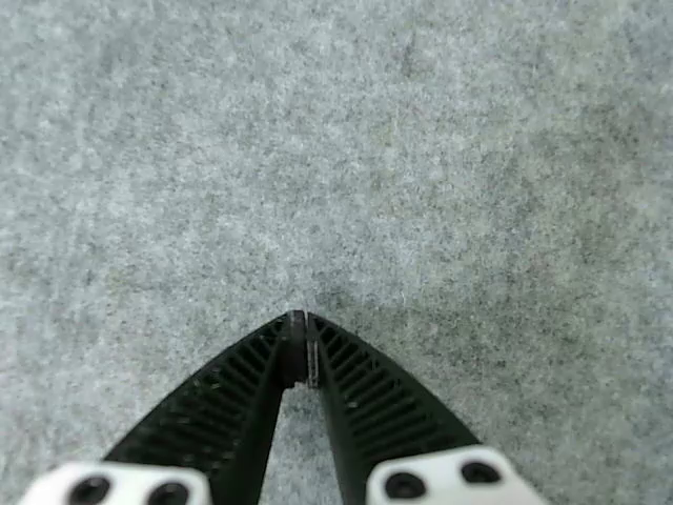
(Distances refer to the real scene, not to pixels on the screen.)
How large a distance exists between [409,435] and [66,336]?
0.341ft

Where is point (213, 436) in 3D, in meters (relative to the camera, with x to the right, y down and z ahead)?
(-0.019, 0.033, 0.085)

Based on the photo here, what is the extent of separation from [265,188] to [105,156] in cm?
4.8

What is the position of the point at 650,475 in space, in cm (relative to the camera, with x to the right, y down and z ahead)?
(8.7, 6.1, 12.6)

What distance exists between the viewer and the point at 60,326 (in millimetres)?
138

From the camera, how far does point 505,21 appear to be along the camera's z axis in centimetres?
13.9

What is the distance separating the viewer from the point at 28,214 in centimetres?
14.1

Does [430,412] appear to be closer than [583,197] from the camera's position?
Yes

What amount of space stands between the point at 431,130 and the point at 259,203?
0.054 m

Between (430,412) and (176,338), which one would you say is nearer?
(430,412)

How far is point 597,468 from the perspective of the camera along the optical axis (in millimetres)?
127

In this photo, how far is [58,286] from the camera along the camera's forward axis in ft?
0.455

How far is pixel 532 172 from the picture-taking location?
0.442 ft

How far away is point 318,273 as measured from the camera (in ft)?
0.444

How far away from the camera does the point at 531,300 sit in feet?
0.432

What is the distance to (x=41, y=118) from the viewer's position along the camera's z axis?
143 mm

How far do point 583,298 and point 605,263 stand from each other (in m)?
0.011

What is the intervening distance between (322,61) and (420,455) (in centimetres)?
10.9

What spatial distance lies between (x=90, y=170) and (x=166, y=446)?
9.1 centimetres

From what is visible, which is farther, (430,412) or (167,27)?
(167,27)

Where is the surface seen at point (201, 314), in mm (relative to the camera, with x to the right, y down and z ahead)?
(-35, 19, 136)
